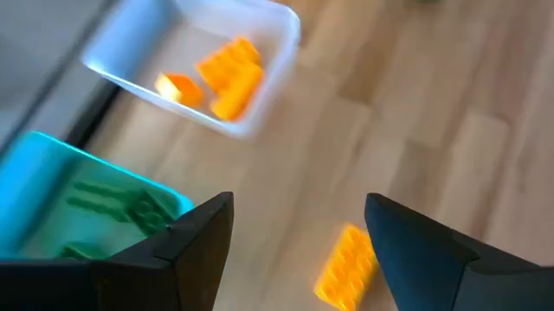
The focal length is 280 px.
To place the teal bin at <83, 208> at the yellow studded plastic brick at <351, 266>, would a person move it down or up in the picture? down
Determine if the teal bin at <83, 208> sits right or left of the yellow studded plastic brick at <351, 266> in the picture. left
